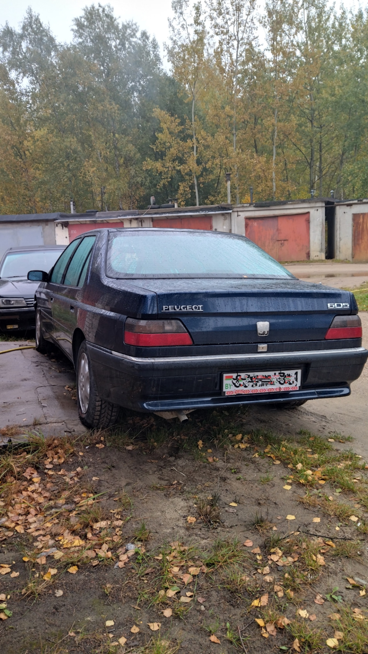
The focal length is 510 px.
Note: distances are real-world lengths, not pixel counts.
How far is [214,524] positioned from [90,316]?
1.74 meters

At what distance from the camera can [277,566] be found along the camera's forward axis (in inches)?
91.8

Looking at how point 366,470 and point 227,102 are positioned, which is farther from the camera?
point 227,102

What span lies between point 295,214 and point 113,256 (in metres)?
24.2

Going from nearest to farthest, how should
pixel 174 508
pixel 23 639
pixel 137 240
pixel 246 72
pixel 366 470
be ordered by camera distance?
pixel 23 639, pixel 174 508, pixel 366 470, pixel 137 240, pixel 246 72

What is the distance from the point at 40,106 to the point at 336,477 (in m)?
47.4

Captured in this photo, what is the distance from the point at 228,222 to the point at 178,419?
946 inches

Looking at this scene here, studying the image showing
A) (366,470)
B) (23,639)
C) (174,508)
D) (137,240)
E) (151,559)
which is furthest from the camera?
(137,240)

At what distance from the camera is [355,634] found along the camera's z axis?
1917mm

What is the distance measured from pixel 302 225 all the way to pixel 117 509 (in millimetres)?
25579

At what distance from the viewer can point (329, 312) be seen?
3382 mm

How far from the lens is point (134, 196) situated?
144 ft

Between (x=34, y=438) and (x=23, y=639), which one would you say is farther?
(x=34, y=438)

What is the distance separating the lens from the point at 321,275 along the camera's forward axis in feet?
63.0

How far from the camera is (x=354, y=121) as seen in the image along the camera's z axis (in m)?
39.2

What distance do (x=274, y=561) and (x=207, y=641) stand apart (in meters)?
0.57

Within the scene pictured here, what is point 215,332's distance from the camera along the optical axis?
306 cm

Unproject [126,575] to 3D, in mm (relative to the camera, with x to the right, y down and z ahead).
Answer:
(-254, 1106, 2272)

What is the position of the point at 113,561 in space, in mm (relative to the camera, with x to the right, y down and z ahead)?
(-328, 1095, 2389)

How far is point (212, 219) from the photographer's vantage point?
27.3 meters

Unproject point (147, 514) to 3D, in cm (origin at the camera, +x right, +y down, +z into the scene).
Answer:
(-20, 101, 276)

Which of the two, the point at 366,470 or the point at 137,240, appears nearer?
the point at 366,470

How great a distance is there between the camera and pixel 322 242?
26.7 metres
